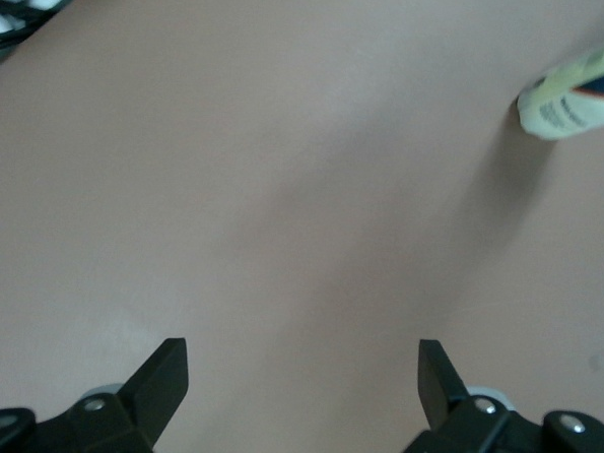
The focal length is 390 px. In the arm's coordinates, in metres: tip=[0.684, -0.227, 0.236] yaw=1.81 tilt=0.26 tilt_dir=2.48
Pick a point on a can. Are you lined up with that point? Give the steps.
Can: at (589, 93)
Spot straight below the gripper: (271, 292)
Error right in the image: about 0.295 m
Error up in the image: about 0.187 m
Image right, in the arm's axes = (cos(yaw), sin(yaw)) = (cos(1.81), sin(1.81)) = (-0.237, 0.972)
Image up, in the arm's axes = (-sin(yaw), cos(yaw)) = (-0.972, -0.237)
Move = error right * image right + error up * image up = 0.295 * (-0.237, 0.972) + 0.187 * (-0.972, -0.237) = (-0.252, 0.242) m
Target = tip + move = (0.684, -0.227) + (-0.252, 0.242) = (0.432, 0.015) m
Length of the move = sqrt((-0.252)^2 + 0.242^2) = 0.349 m
Lined up (within 0.02 m)? 0.349 >= 0.02, so no
